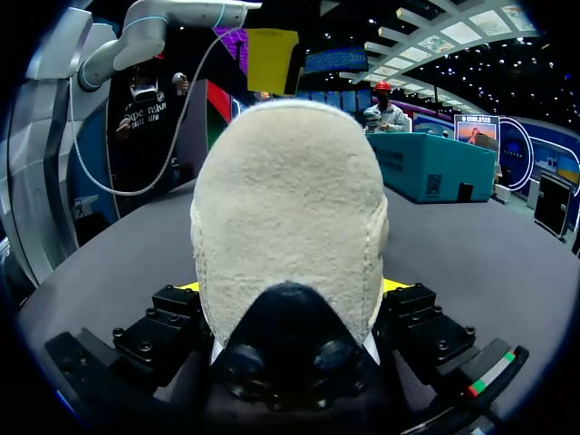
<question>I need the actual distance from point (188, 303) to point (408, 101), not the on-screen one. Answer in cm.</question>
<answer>739</answer>
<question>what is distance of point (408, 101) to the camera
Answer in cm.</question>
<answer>504</answer>
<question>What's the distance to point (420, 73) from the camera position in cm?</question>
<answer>415</answer>
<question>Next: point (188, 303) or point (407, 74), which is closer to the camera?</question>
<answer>point (188, 303)</answer>
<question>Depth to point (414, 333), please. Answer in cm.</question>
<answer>5</answer>
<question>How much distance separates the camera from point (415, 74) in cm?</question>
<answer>430</answer>
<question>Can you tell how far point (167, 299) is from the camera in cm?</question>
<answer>6</answer>
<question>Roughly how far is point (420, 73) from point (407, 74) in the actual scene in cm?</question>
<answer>49</answer>
